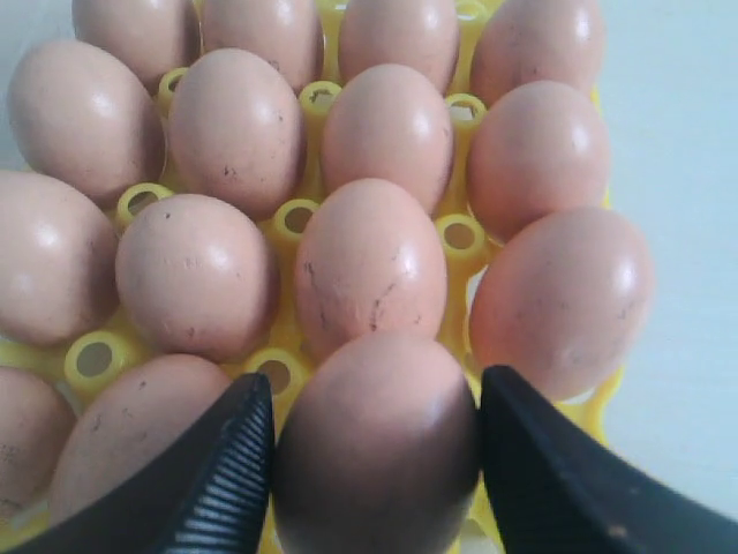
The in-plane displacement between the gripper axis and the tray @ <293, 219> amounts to one inch to the left and one inch up.
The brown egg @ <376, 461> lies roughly one inch from the fingertips.
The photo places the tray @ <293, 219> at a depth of seven inches.
